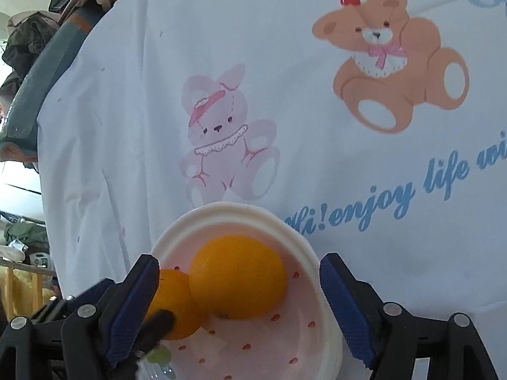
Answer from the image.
In reality, the big orange at x=239, y=279 is 6.3cm wide.
From where the picture was taken, the big orange at x=239, y=279 is about 14.9cm away.
